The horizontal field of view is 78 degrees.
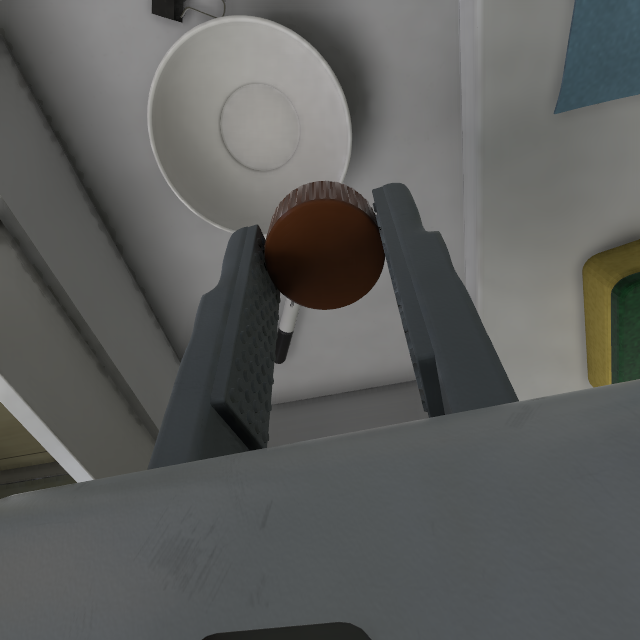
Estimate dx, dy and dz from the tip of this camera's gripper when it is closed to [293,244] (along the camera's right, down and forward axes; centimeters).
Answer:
(-0.9, 1.4, -2.3)

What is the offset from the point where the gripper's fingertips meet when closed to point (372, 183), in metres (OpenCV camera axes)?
(0.049, -0.094, 0.237)

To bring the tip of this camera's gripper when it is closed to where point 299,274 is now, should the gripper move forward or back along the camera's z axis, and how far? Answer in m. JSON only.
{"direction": "back", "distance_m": 0.018}

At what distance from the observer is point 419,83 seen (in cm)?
33.3

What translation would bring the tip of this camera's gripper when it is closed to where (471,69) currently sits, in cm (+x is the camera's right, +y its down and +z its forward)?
(5.9, -6.3, 1.6)

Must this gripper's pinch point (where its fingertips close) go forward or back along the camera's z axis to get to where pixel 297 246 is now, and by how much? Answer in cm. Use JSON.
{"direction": "back", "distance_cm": 2.3}

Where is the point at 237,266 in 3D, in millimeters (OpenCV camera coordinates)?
(-23, -15, 113)

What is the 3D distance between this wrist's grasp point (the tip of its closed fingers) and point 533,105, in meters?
0.101

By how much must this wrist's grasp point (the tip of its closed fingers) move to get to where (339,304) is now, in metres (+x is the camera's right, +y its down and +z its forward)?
(0.006, 0.032, -0.012)

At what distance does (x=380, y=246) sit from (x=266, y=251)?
0.113 feet

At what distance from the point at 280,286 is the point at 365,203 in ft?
0.123

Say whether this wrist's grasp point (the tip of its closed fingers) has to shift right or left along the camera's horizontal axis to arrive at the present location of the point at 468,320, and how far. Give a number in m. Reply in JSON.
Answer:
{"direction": "right", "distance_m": 0.026}

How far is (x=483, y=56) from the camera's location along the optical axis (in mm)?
151

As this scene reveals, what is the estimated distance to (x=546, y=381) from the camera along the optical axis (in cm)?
24.5

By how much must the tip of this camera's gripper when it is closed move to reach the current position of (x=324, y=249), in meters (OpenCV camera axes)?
(0.001, 0.015, -0.022)

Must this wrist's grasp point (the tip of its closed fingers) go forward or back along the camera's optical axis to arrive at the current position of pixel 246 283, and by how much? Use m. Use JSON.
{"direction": "back", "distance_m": 0.036}

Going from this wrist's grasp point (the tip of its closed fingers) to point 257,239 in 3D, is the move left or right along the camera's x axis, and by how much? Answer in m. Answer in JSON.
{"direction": "left", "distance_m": 0.020}

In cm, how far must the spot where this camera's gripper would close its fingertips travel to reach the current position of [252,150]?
24.8

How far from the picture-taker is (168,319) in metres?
0.462

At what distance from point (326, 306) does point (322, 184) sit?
3.9cm
